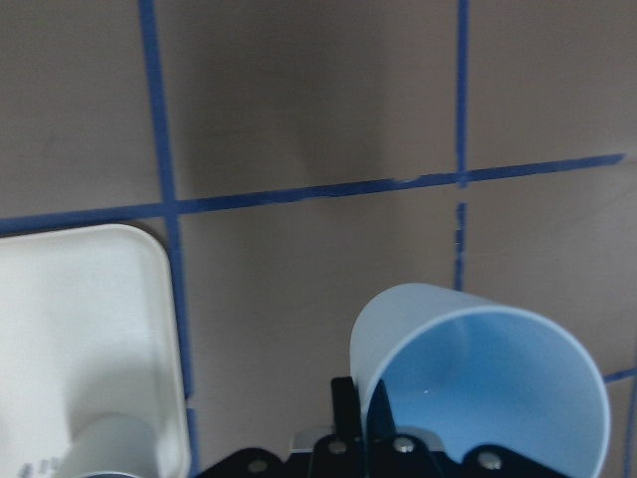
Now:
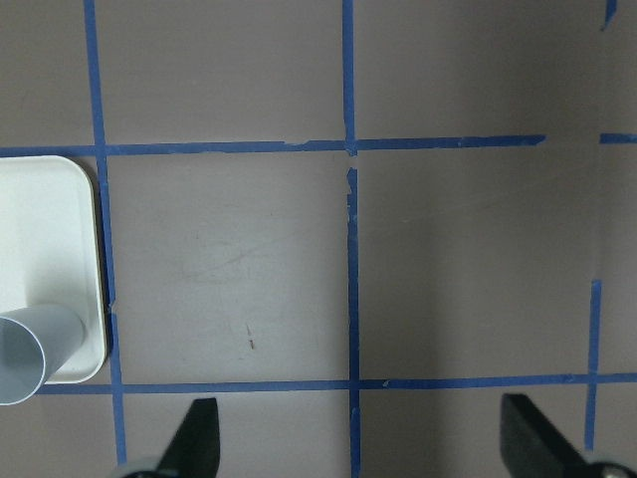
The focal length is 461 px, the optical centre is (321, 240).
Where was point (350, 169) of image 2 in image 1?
[460, 203]
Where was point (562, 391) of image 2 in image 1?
[623, 386]
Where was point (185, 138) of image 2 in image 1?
[280, 183]
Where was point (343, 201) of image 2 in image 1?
[452, 238]
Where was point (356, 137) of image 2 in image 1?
[467, 168]
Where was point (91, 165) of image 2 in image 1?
[156, 228]
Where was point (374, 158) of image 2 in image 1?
[483, 189]
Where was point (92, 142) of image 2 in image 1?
[158, 200]
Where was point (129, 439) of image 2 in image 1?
out of view
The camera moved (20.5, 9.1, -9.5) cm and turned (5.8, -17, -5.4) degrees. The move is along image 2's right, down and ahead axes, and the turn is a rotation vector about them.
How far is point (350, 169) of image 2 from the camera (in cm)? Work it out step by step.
In image 1: (460, 203)
Lens distortion: small
Without the rotation = (460, 203) rotated by (-5.8, 17, 5.4) degrees = (630, 270)
Parallax in x = 630 − 350 = 280 px
Pixels from centre = 630 − 321 = 309 px
Depth = (focal length × move right − pixels from centre × move ahead) / parallax = (461 × 20.5 − 309 × (-9.5)) / 280 = (9450.5 − (-2935.5)) / 280 = 12386 / 280 = 44.2 cm
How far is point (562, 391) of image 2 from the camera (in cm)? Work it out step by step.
In image 1: (623, 386)
Lens distortion: small
Without the rotation = (623, 386) rotated by (-5.8, 17, 5.4) degrees = (874, 542)
Parallax in x = 874 − 562 = 312 px
Pixels from centre = 874 − 321 = 553 px
Depth = (focal length × move right − pixels from centre × move ahead) / parallax = (461 × 20.5 − 553 × (-9.5)) / 312 = (9450.5 − (-5253.5)) / 312 = 14704 / 312 = 47.1 cm
